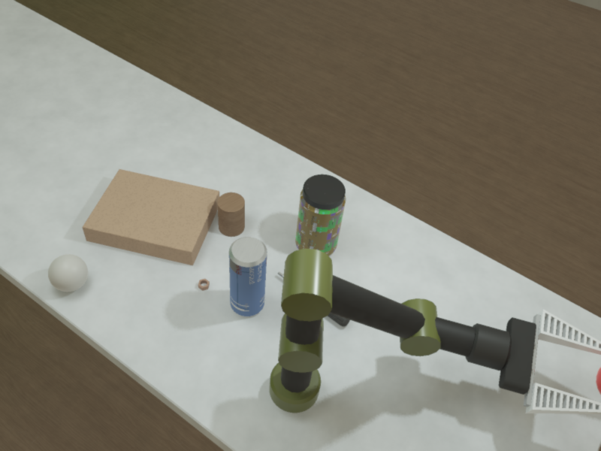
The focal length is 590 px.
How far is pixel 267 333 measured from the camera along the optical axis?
883 millimetres

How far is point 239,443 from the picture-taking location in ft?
2.54

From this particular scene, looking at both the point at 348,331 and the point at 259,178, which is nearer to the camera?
the point at 348,331

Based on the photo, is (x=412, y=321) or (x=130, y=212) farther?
(x=130, y=212)

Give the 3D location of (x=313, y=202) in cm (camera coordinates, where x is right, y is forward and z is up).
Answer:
(2.0, 88.6, 3.4)

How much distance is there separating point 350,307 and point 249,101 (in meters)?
2.21

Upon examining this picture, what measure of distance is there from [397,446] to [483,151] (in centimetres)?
207.0

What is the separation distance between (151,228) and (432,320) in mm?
466

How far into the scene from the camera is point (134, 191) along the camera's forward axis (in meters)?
1.00

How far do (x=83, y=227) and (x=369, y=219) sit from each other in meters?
0.48

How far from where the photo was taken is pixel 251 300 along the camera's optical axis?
86.3 cm

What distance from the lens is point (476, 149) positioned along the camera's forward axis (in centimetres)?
263.9

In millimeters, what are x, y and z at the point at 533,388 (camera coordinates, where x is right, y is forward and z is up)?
(296, 751, -207)

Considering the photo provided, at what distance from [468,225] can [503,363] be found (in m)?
1.63

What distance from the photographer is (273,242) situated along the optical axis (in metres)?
1.00

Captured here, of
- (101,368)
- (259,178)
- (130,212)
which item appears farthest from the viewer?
(101,368)

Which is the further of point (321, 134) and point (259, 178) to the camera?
point (321, 134)

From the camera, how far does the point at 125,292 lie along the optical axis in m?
0.91

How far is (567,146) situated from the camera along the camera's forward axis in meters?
2.70

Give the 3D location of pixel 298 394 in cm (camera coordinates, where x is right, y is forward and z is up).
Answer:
(-0.2, 78.6, -22.5)

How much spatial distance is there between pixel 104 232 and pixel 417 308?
0.50 metres

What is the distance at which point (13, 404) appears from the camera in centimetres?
172.4

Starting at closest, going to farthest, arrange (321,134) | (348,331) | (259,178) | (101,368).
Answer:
(348,331)
(259,178)
(101,368)
(321,134)
